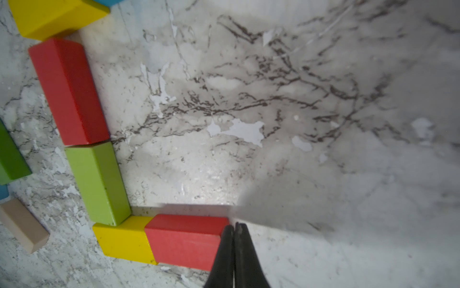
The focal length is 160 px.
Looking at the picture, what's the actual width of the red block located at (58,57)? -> 3.1 centimeters
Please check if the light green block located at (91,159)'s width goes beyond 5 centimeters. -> no
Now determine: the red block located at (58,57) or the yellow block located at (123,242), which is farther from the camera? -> the yellow block
